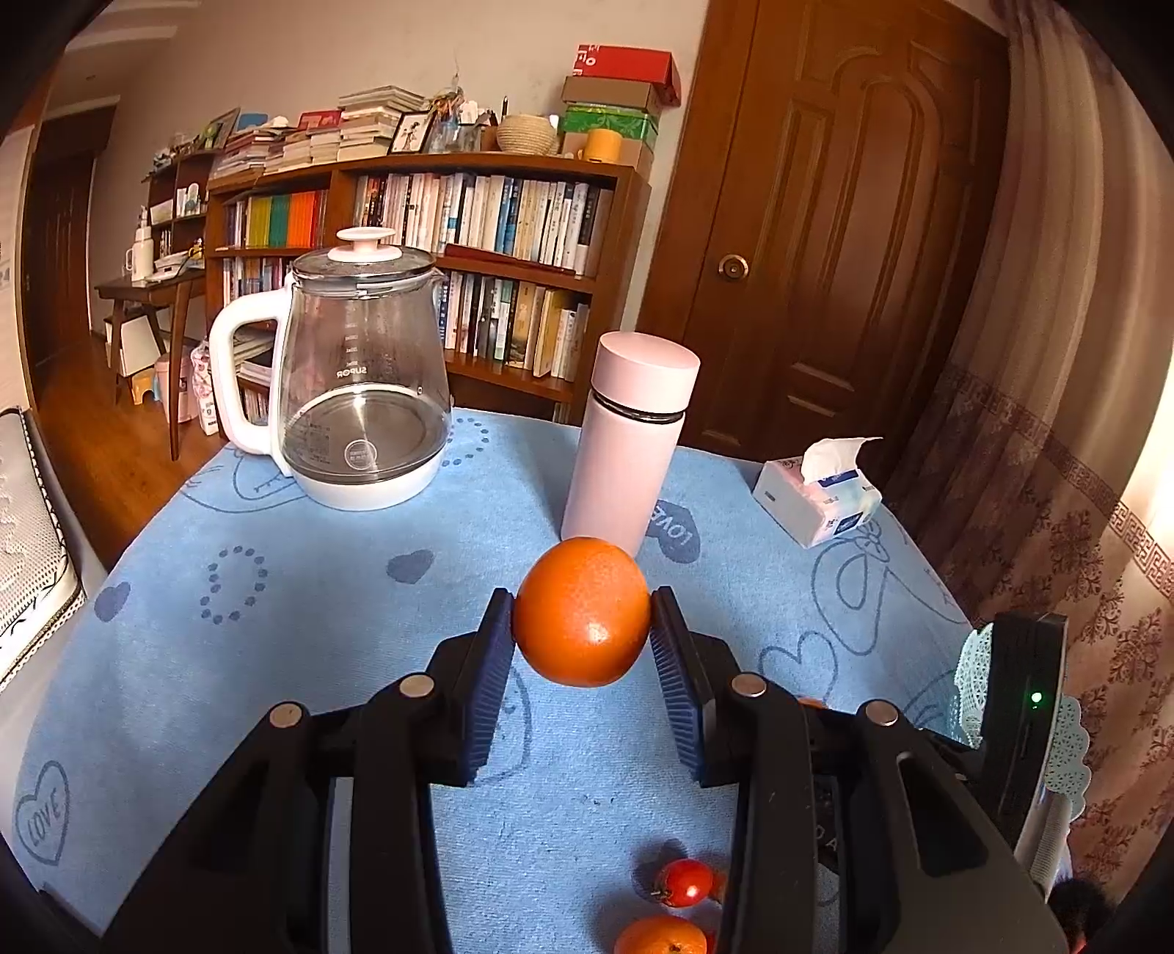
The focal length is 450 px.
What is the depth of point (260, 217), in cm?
108.8
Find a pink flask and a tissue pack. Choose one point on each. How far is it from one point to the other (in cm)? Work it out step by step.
Pink flask: at (642, 379), depth ≈ 24.9 cm
Tissue pack: at (837, 501), depth ≈ 38.6 cm
Offset in the image plane ≈ 22.5 cm
Depth offset = 38.6 − 24.9 = 13.7 cm
Total distance = √(offset in the image plane² + depth offset²) = √(22.5² + 13.7²) = 26.3 cm
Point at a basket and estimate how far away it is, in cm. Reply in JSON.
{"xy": [519, 133], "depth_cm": 74.5}
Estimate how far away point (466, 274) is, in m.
1.01
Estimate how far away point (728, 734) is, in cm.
6.7
